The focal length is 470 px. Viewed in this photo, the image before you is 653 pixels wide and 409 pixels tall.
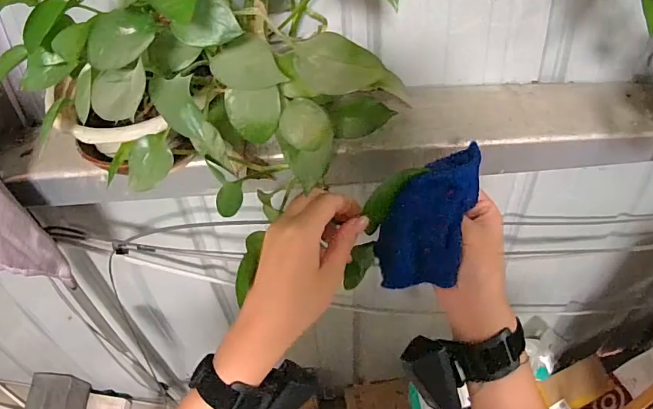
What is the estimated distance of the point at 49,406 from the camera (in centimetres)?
98.1

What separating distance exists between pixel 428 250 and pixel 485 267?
0.148ft

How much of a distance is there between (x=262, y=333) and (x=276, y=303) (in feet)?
0.08

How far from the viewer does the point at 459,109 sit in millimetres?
455

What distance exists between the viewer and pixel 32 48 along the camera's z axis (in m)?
0.25

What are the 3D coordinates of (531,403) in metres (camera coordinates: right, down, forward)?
(0.167, 0.162, 0.333)

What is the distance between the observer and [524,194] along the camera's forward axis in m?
0.64

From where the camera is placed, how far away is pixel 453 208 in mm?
338

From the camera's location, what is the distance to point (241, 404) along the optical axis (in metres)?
0.31

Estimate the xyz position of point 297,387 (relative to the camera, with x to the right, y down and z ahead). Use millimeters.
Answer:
(-22, 147, 358)

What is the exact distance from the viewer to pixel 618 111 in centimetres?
44.9

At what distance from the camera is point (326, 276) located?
13.12 inches

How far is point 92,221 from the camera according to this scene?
611mm

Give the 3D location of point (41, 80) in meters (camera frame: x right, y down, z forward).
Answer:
(-0.198, -0.084, 0.278)

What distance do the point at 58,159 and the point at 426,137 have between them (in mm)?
371
